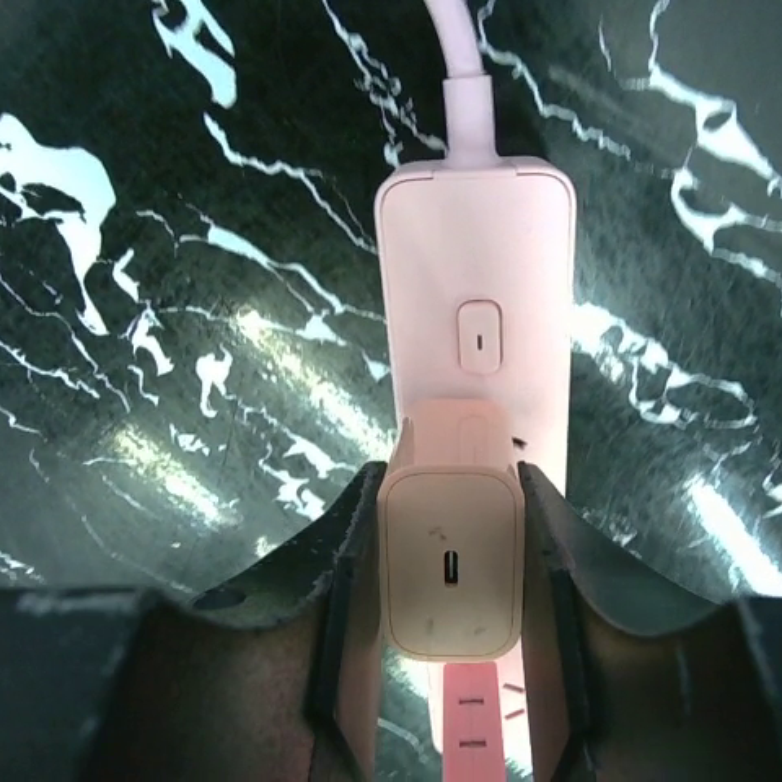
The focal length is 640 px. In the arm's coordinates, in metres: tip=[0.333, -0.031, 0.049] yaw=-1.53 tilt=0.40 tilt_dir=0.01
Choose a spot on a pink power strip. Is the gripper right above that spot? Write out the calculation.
Pink power strip: pixel (473, 294)
Spot straight below the gripper: (451, 480)
Error right in the image: about 0.006 m
Error up in the image: about 0.040 m
Image right, in the arm's axes = (cos(yaw), sin(yaw)) = (cos(-1.53), sin(-1.53)) = (0.041, -0.999)
Image up, in the arm's axes = (-sin(yaw), cos(yaw)) = (0.999, 0.041)
Move = error right * image right + error up * image up = 0.006 * (0.041, -0.999) + 0.040 * (0.999, 0.041) = (0.040, -0.004) m
Target = tip + move = (0.333, -0.031) + (0.040, -0.004) = (0.373, -0.035) m
Distance to move = sqrt(0.040^2 + (-0.004)^2) = 0.040 m
Lined up (within 0.02 m)? 0.040 >= 0.02, so no
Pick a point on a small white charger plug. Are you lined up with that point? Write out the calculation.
Small white charger plug: pixel (450, 592)
Spot straight below the gripper: (451, 480)
Error right in the image: about -0.001 m
Error up in the image: about -0.006 m
Image right, in the arm's axes = (cos(yaw), sin(yaw)) = (cos(-1.53), sin(-1.53)) = (0.041, -0.999)
Image up, in the arm's axes = (-sin(yaw), cos(yaw)) = (0.999, 0.041)
Move = error right * image right + error up * image up = -0.001 * (0.041, -0.999) + (-0.006) * (0.999, 0.041) = (-0.006, 0.001) m
Target = tip + move = (0.333, -0.031) + (-0.006, 0.001) = (0.327, -0.030) m
Distance to move = sqrt((-0.006)^2 + 0.001^2) = 0.006 m
Lined up (within 0.02 m)? 0.006 < 0.02, so yes
